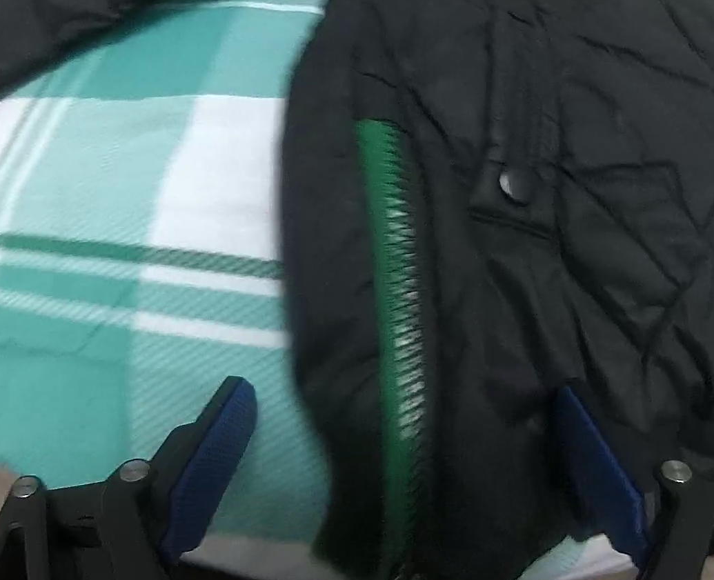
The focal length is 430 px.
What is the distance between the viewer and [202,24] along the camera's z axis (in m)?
0.176

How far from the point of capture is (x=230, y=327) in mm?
128

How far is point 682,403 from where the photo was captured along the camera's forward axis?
0.103 metres

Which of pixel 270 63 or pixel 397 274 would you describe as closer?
pixel 397 274

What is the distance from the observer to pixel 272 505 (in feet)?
0.379

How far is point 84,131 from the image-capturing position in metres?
0.148

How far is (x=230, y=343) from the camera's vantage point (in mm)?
127

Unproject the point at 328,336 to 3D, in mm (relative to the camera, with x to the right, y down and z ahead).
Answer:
(-7, 12, 108)

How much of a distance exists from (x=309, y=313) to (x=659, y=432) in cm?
11.3

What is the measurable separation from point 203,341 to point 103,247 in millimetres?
53

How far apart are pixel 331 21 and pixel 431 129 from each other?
2.37 inches

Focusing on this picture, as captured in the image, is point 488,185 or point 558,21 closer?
point 488,185

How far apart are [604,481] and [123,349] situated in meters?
0.139

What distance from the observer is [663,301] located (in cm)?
10.9

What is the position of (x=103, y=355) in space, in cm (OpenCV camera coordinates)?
(-8.4, 2.2, 12.2)

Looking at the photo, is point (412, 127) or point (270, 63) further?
point (270, 63)

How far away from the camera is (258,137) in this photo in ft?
0.500
